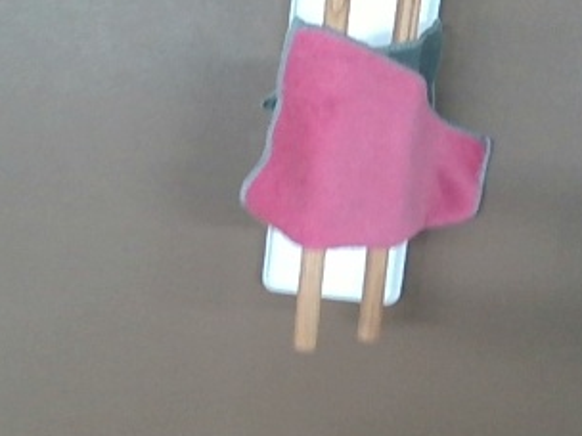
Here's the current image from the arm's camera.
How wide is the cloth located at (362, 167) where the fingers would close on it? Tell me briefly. The estimated width of the cloth located at (362, 167) is 113 mm.
